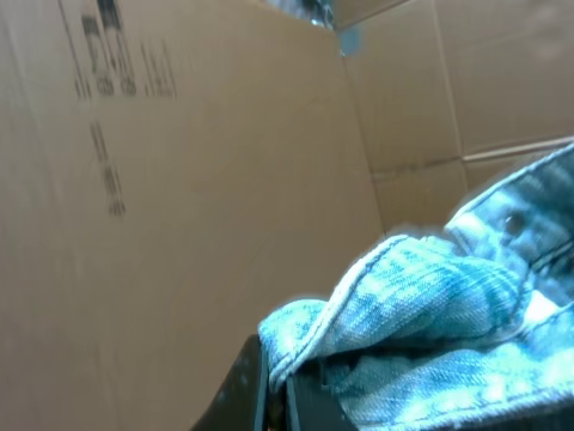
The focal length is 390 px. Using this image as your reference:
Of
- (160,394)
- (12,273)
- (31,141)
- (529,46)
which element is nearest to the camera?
(12,273)

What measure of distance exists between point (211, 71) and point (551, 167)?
0.365 meters

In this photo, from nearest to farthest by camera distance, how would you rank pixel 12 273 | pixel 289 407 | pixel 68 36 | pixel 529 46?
pixel 289 407
pixel 12 273
pixel 68 36
pixel 529 46

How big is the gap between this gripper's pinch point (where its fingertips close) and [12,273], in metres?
0.238

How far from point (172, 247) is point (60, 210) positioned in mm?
106

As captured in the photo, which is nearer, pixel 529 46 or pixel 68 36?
pixel 68 36

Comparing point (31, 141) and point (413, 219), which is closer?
point (31, 141)

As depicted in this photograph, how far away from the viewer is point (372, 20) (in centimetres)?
76.3

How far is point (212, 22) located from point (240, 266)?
28.6cm

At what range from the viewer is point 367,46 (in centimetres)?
77.9

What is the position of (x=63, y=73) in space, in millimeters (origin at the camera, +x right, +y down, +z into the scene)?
(-175, -111, 297)

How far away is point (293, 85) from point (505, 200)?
470 millimetres

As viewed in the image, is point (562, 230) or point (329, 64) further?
point (329, 64)

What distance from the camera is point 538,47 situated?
65.4cm

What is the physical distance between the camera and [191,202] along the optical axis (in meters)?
0.388

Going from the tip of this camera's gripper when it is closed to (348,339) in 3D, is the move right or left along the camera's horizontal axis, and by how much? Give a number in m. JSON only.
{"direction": "right", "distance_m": 0.017}

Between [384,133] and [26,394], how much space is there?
72.6 cm

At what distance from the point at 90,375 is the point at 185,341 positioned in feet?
0.309

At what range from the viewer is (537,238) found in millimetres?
170

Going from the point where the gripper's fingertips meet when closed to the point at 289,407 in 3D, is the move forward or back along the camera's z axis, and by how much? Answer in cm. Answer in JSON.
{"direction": "back", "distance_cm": 3.3}

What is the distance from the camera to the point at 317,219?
604mm

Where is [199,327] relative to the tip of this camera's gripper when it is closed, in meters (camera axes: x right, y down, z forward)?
(-0.083, 0.076, 0.285)

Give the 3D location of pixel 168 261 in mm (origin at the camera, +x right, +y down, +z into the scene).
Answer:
(-110, 43, 356)

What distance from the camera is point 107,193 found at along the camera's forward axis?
0.314 m

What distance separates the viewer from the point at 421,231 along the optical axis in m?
0.815

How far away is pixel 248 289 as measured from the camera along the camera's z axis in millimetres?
446

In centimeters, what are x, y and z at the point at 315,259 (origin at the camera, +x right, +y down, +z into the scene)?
(4.2, 6.6, 58.6)
